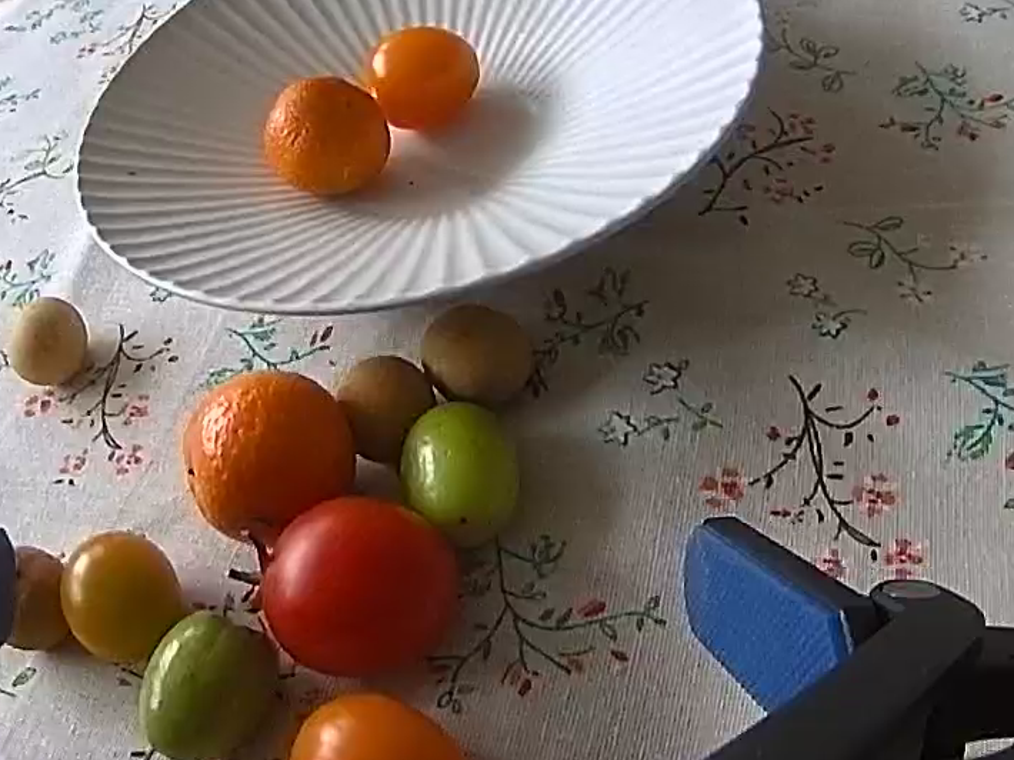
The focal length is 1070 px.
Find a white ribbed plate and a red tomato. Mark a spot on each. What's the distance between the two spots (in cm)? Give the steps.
White ribbed plate: pixel (616, 30), depth ≈ 31.9 cm
Red tomato: pixel (362, 585), depth ≈ 20.5 cm
Offset across the image ≈ 16.0 cm
Depth offset = 31.9 - 20.5 = 11.4 cm
Straight-line distance = √(offset across the image² + depth offset²) = √(16.0² + 11.4²) = 19.6 cm
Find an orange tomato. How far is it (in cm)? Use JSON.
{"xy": [370, 759], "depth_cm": 18.1}
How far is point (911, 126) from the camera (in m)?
0.289
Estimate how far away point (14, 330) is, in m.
0.309
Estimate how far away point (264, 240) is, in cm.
29.7
